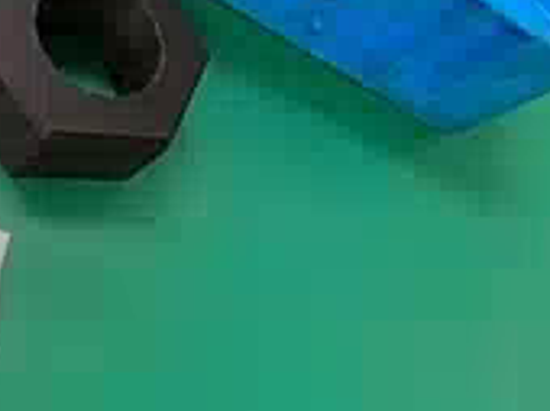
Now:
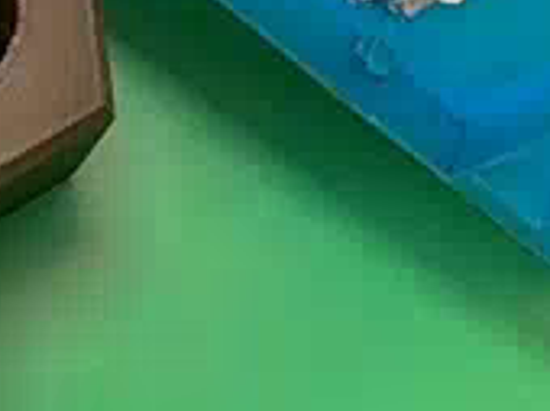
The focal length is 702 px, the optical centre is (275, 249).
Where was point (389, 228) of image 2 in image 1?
[339, 119]
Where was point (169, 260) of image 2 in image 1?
[234, 154]
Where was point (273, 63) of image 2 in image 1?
[257, 33]
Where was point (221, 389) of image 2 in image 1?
[277, 220]
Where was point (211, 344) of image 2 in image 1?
[266, 197]
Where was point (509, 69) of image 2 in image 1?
[392, 17]
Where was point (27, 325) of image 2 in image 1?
[177, 199]
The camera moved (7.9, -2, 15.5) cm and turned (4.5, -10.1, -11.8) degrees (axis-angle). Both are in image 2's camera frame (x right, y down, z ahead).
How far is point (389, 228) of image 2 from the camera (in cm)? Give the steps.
In image 1: (339, 119)
Lens distortion: small
Corrected for the turn = (339, 119) rotated by (-4.5, 10.1, 11.8) degrees = (486, 201)
Shift in x = 486 - 389 = 97 px
Pixels from centre = 486 - 275 = 211 px
Depth = (focal length × move right - pixels from centre × move ahead) / shift = (702 × 7.9 - 211 × 15.5) / 97 = (5545.8 - 3270.5) / 97 = 2275.3 / 97 = 23.5 cm
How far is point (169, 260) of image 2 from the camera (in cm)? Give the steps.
In image 1: (234, 154)
Lens distortion: small
Corrected for the turn = (234, 154) rotated by (-4.5, 10.1, 11.8) degrees = (372, 215)
Shift in x = 372 - 169 = 203 px
Pixels from centre = 372 - 275 = 97 px
Depth = (focal length × move right - pixels from centre × move ahead) / shift = (702 × 7.9 - 97 × 15.5) / 203 = (5545.8 - 1503.5) / 203 = 4042.3 / 203 = 19.9 cm
